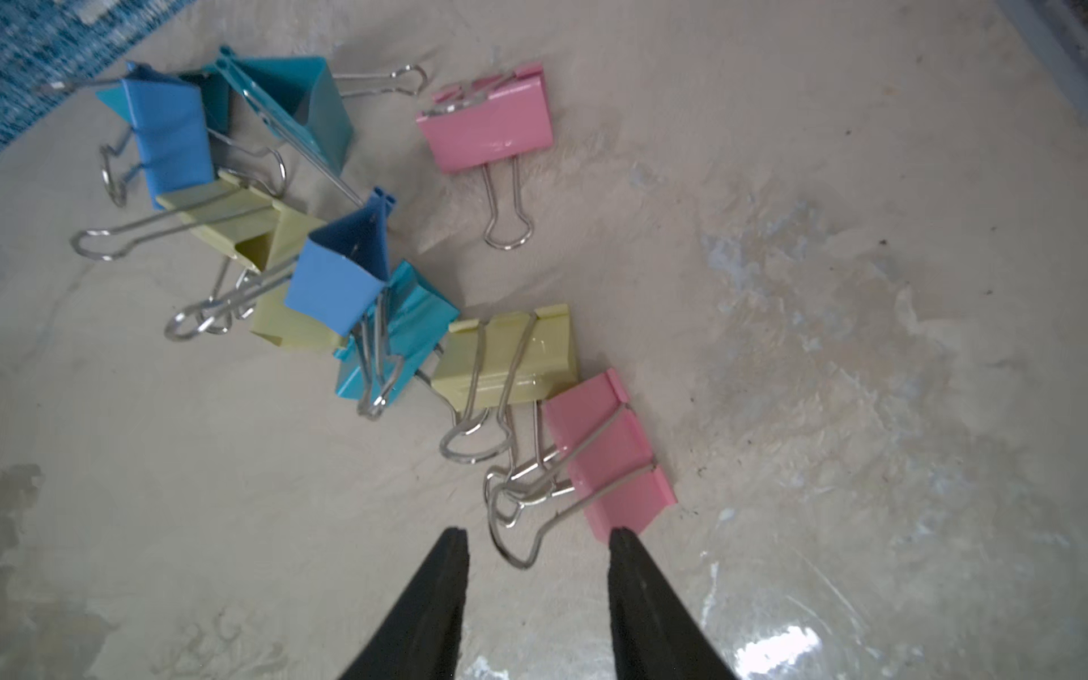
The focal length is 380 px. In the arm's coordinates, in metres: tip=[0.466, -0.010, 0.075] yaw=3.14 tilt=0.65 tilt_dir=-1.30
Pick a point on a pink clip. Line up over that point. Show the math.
Pink clip: at (606, 454)
Going straight down, the gripper lands at: (569, 496)
Gap right in the image ~ 0.016 m
Gap up in the image ~ 0.017 m
Image right, in the arm's axes = (cos(yaw), sin(yaw)) = (cos(3.14), sin(3.14)) = (-1.000, 0.002)
Image up, in the arm's axes = (-sin(yaw), cos(yaw)) = (-0.002, -1.000)
Move = gap right * image right + gap up * image up = 0.016 * (-1.000, 0.002) + 0.017 * (-0.002, -1.000) = (-0.016, -0.017) m
Goal = tip + move = (0.466, -0.010) + (-0.016, -0.017) = (0.450, -0.027) m
Length of the move = sqrt((-0.016)**2 + (-0.017)**2) = 0.023 m
Lined up before the move (within 0.02 m)? 0.023 >= 0.02, so no
